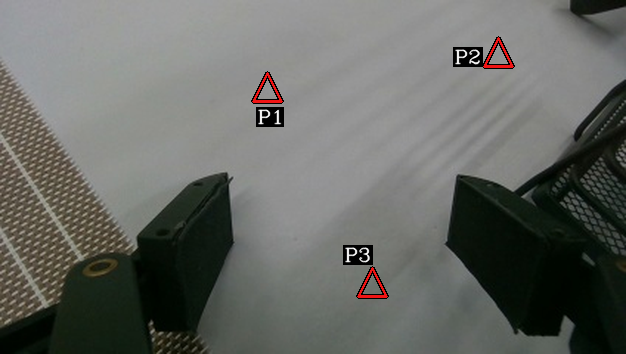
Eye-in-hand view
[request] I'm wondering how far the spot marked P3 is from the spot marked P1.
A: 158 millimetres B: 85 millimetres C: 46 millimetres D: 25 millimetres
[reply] B
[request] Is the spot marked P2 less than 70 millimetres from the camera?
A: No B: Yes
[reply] A
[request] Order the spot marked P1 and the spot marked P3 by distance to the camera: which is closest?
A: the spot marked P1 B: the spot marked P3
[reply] B
